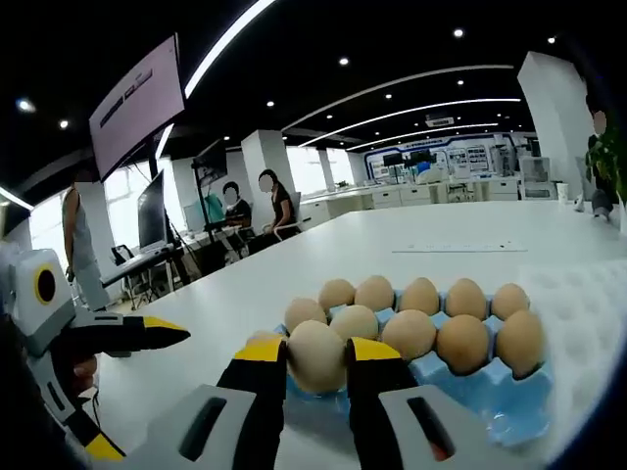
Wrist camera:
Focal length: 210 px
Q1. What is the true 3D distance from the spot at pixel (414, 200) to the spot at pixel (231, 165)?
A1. ~4.60 metres

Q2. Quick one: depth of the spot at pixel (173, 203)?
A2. ~3.80 metres

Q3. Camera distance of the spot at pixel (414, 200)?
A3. ~2.38 metres

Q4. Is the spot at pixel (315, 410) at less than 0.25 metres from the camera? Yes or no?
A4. Yes

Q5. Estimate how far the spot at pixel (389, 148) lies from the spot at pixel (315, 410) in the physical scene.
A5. ~7.26 metres

